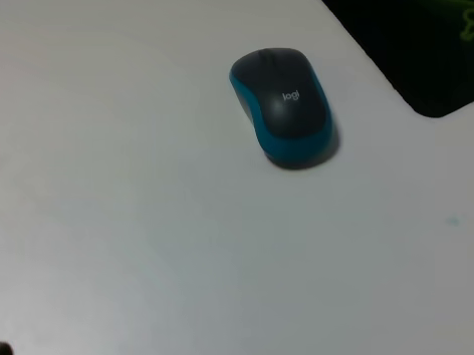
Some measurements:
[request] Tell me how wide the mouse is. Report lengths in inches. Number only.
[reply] 2.1
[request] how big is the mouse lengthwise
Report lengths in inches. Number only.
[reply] 3.6
